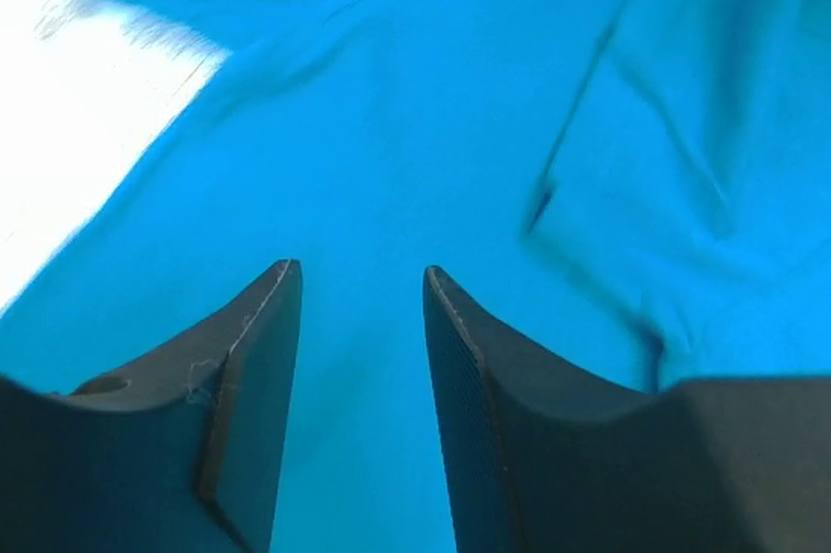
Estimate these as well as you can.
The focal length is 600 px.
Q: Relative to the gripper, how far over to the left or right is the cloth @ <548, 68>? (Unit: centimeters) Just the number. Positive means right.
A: +8
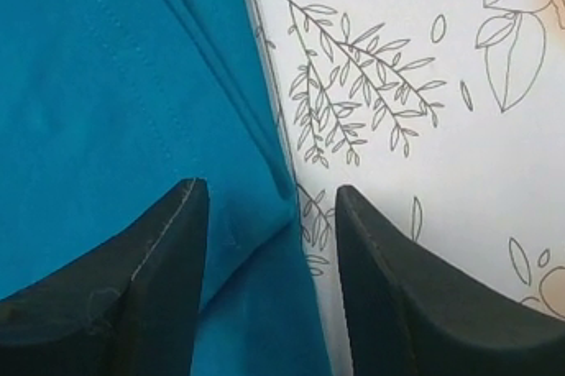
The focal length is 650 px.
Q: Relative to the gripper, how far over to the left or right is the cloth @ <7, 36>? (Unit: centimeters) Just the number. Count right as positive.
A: -8
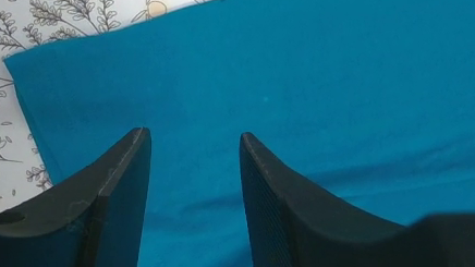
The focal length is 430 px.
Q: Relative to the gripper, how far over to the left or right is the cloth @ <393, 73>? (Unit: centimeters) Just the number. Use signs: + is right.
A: +11
